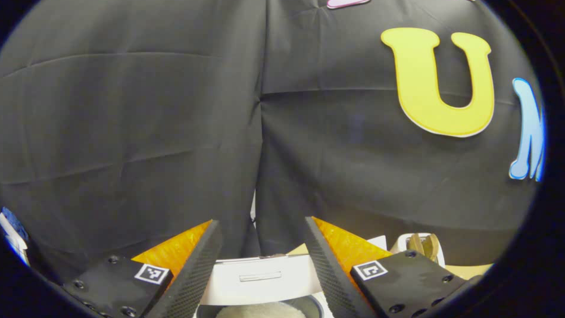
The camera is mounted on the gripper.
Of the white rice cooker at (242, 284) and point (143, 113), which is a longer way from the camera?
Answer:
point (143, 113)
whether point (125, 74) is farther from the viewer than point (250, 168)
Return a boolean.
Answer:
false
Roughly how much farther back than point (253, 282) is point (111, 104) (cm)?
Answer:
approx. 22.9 cm
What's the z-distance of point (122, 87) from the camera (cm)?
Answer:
approx. 34.6 cm
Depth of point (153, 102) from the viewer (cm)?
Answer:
approx. 41.9 cm
